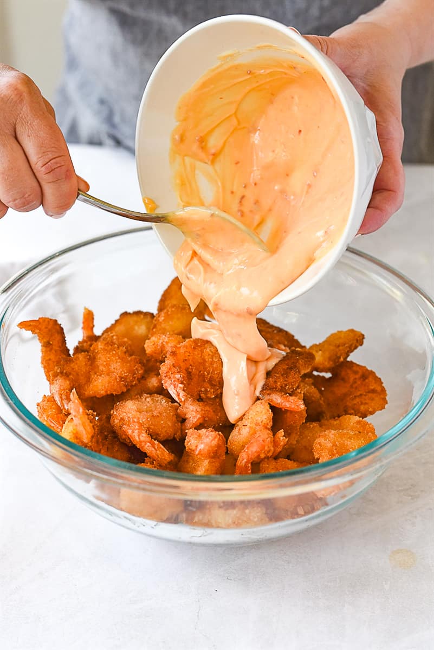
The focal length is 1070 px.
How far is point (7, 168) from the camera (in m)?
0.560
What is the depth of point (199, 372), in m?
0.643
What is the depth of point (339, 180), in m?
0.589
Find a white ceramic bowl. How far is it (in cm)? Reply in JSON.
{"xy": [196, 65], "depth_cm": 60.8}
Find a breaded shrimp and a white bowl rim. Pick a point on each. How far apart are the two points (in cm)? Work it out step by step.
Breaded shrimp: pixel (203, 452), depth ≈ 58.7 cm
White bowl rim: pixel (345, 104), depth ≈ 53.6 cm
Gap across the image ≈ 19.4 cm
Depth gap = 58.7 - 53.6 = 5.1 cm
Total distance = √(gap across the image² + depth gap²) = √(19.4² + 5.1²) = 20.1 cm
